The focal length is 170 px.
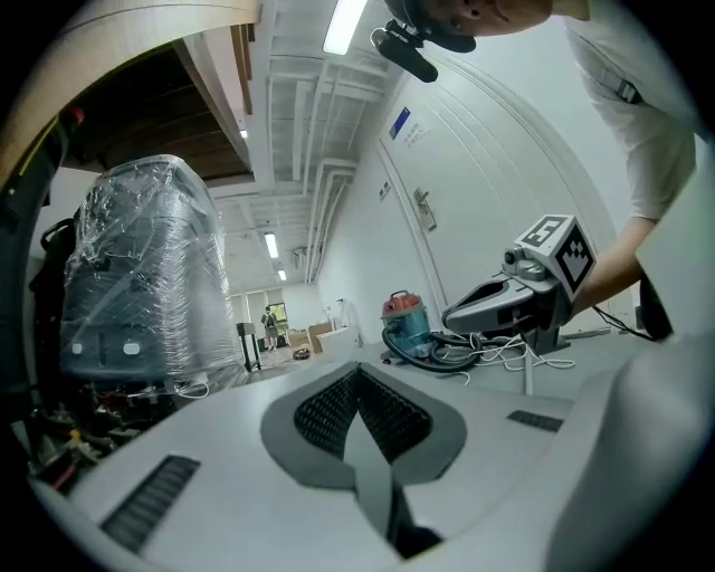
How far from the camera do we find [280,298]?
5273 millimetres

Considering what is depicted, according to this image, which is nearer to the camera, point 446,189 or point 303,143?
point 446,189

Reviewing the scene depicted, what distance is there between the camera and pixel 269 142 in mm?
1450

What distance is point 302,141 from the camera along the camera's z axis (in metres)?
1.571

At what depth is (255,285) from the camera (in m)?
5.099

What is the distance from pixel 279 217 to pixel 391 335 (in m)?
3.114

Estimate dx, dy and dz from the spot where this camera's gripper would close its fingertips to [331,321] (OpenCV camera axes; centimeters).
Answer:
(-64.4, 91.8, 392.4)

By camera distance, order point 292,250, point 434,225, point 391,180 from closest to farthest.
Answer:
point 434,225
point 391,180
point 292,250

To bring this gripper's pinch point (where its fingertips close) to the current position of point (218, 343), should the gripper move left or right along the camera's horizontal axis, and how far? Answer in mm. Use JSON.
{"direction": "left", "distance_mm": 514}

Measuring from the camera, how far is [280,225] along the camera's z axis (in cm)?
344.1

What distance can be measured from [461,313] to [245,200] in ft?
10.036

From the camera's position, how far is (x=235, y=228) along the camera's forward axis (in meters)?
2.828

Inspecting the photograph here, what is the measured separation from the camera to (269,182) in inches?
80.00

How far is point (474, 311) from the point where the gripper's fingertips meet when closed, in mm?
136

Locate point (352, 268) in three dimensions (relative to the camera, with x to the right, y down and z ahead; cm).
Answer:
(-7.9, -22.1, 281.8)

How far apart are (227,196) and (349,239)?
2.033 meters

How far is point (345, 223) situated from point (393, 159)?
1553 mm

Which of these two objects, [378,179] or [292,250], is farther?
[292,250]

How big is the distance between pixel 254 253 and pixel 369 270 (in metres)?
3.508

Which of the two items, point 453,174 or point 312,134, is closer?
point 453,174

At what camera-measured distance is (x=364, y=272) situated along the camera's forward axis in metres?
2.391

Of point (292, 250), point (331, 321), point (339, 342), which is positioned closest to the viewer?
point (339, 342)

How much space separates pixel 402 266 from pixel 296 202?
250.9 cm

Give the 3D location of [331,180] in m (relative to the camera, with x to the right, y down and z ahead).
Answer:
(-0.371, -1.455, 2.185)

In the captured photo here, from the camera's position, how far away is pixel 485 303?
0.160 meters

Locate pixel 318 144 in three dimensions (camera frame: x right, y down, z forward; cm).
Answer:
(-51.3, -184.5, 186.2)

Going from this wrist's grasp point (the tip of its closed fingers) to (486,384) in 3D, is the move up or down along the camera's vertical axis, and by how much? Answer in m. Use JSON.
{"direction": "down", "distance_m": 0.336}
